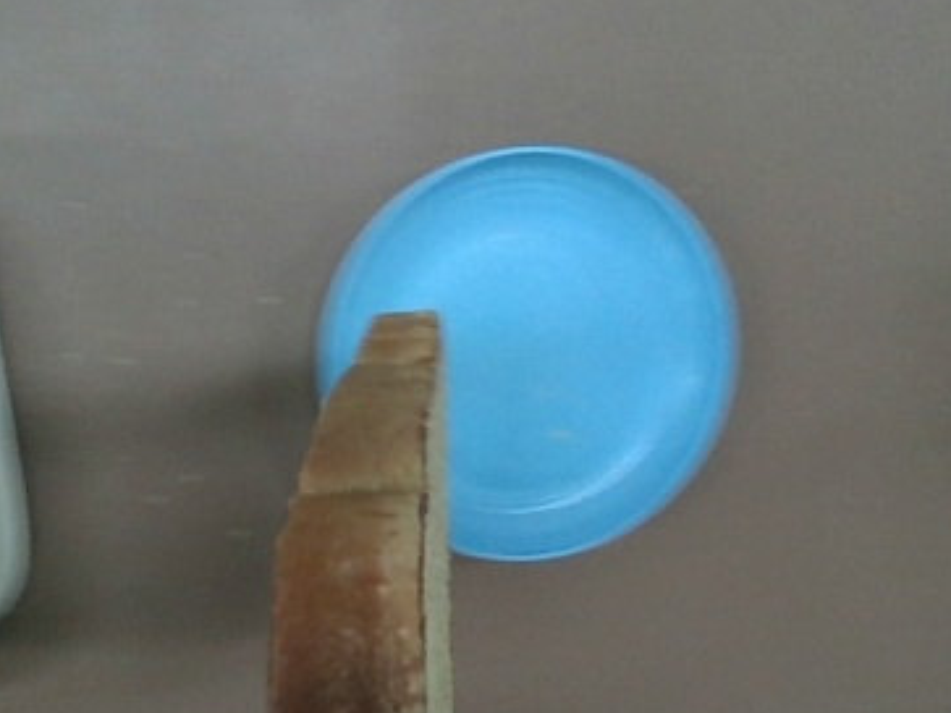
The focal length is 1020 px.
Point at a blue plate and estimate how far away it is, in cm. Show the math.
Pixel: (575, 281)
Edge pixels: (408, 189), (673, 497)
Apparent size = sqrt((673 - 408)^2 + (497 - 189)^2) = 406 px
True size ≈ 20.2 cm
Distance from the camera = focal length * true size / apparent size = 1020 * 20.2 / 406 = 50.7 cm
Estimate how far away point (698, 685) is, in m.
0.556
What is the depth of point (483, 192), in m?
0.476
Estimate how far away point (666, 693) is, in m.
0.554
